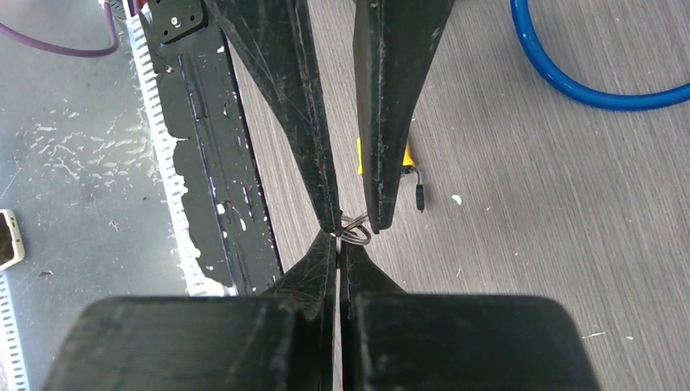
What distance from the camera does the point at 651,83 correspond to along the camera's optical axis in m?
0.267

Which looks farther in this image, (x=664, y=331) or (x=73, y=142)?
(x=73, y=142)

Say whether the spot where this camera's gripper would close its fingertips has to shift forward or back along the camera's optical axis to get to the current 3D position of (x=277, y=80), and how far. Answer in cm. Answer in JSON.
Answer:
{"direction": "back", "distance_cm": 7.7}

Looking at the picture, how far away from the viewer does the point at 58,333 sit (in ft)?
1.617

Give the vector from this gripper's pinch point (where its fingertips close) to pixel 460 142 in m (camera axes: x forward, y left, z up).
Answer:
(0.164, -0.105, 0.066)

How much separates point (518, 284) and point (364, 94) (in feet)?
0.912

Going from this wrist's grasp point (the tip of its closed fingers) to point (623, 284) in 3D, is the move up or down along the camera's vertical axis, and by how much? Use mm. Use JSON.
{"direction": "down", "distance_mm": 53}

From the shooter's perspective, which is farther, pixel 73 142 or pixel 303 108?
pixel 73 142

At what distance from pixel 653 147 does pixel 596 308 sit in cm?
13.4

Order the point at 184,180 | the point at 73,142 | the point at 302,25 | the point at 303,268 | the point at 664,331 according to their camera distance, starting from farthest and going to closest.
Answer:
the point at 73,142 → the point at 184,180 → the point at 664,331 → the point at 303,268 → the point at 302,25

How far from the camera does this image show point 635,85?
0.270 meters

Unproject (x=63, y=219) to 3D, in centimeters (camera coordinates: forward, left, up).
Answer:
(48.2, 39.3, -3.2)

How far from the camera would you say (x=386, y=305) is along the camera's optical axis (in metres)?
0.034

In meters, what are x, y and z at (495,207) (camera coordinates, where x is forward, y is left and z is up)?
(0.307, -0.129, -0.009)

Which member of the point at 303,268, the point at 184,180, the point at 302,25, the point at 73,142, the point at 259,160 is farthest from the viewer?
the point at 73,142

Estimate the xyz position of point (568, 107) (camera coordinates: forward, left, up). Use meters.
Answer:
(0.285, -0.181, 0.073)

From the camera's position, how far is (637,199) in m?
0.272

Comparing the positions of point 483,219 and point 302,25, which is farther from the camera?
point 483,219

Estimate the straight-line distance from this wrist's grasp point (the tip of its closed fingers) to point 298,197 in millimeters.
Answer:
225

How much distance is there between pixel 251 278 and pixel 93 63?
353mm

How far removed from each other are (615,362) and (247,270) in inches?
13.72

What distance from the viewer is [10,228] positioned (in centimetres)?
50.4

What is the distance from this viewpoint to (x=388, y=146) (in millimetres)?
86

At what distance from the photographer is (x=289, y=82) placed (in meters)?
0.073

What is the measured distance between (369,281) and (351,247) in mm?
29

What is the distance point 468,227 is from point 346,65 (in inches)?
7.62

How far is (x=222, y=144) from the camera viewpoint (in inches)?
15.54
